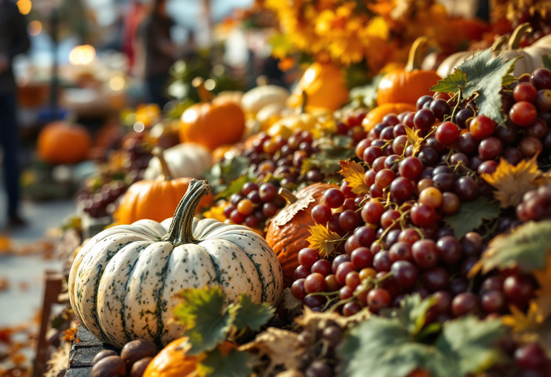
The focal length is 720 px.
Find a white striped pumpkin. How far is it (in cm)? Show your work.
Location: (165, 268)
Endpoints: (70, 297), (267, 245)
Apparent size = sqrt((267 - 70)**2 + (297 - 245)**2) = 204 px
Physical size ~ 19.7 cm
Distance from the camera = focal length * physical size / apparent size = 720 * 19.7 / 204 = 69.5 cm
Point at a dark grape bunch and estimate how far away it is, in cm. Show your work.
Location: (254, 204)
Endpoints: (224, 215), (279, 194)
Apparent size = sqrt((279 - 224)**2 + (215 - 194)**2) = 59 px
Physical size ~ 6.9 cm
Distance from the camera = focal length * physical size / apparent size = 720 * 6.9 / 59 = 84.2 cm
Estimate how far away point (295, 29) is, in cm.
129.9
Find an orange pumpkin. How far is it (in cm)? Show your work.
Location: (294, 230)
Endpoints: (283, 285), (311, 185)
Apparent size = sqrt((311 - 283)**2 + (285 - 185)**2) = 104 px
Physical size ~ 11.4 cm
Distance from the camera = focal length * physical size / apparent size = 720 * 11.4 / 104 = 78.9 cm
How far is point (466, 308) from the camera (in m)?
0.549
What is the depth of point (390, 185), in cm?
63.9
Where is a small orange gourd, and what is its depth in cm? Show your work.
Location: (155, 197)
Endpoints: (114, 215), (191, 178)
Apparent size = sqrt((191 - 114)**2 + (215 - 178)**2) = 85 px
Physical size ~ 11.8 cm
Distance from the camera = focal length * physical size / apparent size = 720 * 11.8 / 85 = 100.0 cm
